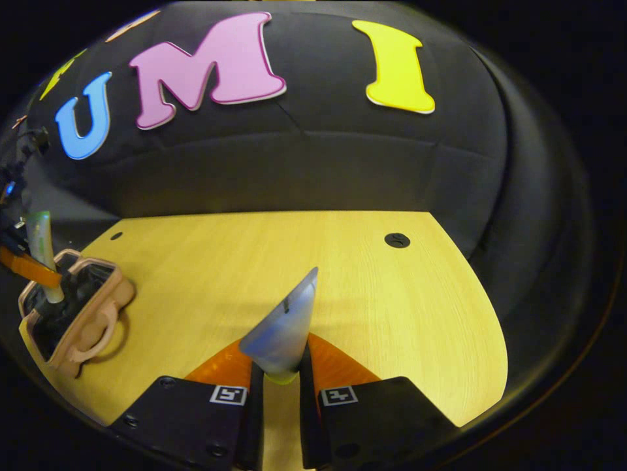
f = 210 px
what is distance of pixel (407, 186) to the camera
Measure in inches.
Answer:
Approximately 18.3 inches.
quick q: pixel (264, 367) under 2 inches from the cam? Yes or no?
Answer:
no
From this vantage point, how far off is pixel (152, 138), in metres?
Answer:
About 0.353 metres.
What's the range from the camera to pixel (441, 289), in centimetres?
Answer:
It's about 29.7 centimetres away.
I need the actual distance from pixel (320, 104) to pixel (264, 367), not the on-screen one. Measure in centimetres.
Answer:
That's roughly 45.1 centimetres.
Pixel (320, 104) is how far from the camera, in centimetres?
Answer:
It's 34.0 centimetres away.
